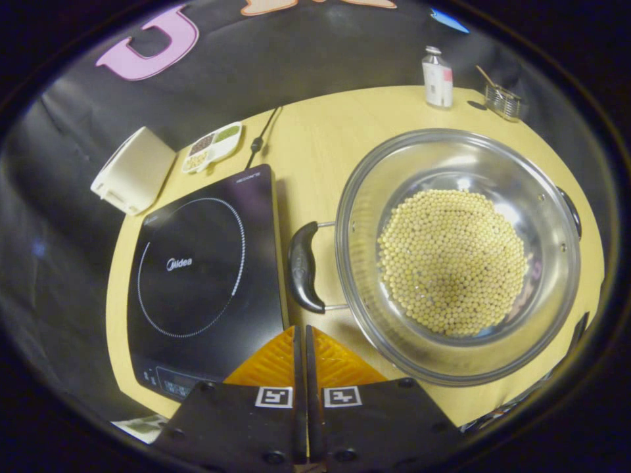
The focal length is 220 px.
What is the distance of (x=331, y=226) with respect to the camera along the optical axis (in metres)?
0.252

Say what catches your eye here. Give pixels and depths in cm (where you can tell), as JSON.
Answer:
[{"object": "white toaster", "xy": [133, 171], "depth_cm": 32.2}, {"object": "metal cup", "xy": [501, 100]}, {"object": "small bottle", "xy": [437, 77]}, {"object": "black induction cooktop", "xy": [204, 269], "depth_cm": 20.8}, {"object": "steel pot", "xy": [458, 157], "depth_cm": 19.5}]

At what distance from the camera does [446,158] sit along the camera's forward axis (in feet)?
0.658

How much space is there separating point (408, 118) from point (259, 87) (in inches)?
14.08

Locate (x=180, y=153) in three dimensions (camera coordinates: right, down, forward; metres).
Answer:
(-0.393, -0.284, 0.485)

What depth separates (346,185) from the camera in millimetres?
181

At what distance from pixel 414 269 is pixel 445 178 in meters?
0.136

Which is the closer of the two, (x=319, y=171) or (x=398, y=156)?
(x=398, y=156)

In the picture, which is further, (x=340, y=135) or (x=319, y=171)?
(x=340, y=135)

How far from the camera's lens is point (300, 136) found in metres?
0.361

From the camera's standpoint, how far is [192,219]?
0.248 m

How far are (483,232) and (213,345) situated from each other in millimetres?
327

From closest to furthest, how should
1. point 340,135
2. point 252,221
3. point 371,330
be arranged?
point 371,330
point 252,221
point 340,135

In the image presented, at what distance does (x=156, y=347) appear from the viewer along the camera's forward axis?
0.174 metres

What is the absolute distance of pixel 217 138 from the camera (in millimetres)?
419

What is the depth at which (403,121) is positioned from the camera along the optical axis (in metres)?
0.319

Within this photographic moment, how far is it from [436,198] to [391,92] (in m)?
0.392

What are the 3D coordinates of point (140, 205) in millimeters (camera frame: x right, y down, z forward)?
(-414, -89, 369)
